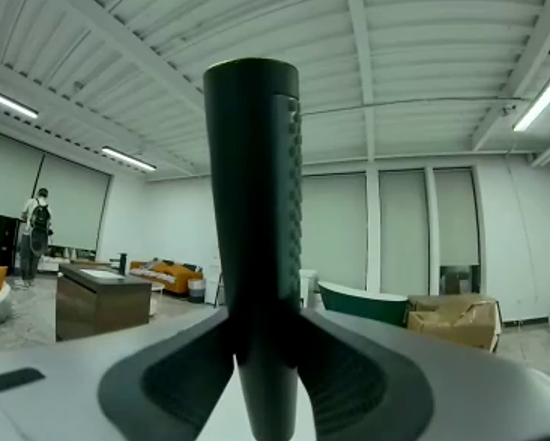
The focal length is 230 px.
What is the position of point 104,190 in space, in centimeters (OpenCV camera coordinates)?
(-418.1, -65.7, 471.0)

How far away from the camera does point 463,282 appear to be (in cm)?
305.5

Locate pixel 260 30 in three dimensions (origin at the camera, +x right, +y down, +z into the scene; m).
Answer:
(-0.113, -1.674, 1.612)

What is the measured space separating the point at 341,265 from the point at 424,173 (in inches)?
85.50

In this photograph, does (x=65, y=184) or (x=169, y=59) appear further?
(x=65, y=184)

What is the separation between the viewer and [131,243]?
5.295 meters

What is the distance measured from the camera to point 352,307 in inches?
116.69

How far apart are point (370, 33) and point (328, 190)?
285.3 centimetres

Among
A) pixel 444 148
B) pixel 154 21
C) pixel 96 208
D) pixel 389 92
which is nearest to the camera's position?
pixel 154 21

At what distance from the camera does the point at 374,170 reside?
12.599 feet

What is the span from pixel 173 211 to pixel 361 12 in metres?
5.296

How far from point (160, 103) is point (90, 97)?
1097 mm

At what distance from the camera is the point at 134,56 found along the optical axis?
1593mm

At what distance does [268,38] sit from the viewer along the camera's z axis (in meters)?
1.694

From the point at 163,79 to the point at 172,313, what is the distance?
323.1 cm

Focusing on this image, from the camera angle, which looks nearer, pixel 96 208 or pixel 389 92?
pixel 389 92

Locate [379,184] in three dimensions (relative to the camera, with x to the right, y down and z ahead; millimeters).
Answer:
(1866, -615, 3826)

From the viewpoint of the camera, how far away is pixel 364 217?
387.3 centimetres

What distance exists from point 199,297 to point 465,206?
5016 millimetres

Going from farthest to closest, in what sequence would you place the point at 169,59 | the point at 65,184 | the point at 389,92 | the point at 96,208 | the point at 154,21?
the point at 96,208 > the point at 65,184 > the point at 389,92 > the point at 169,59 > the point at 154,21

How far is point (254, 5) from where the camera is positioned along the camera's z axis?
1.356 meters

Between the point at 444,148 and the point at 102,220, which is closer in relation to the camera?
the point at 444,148

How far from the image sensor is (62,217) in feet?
12.674
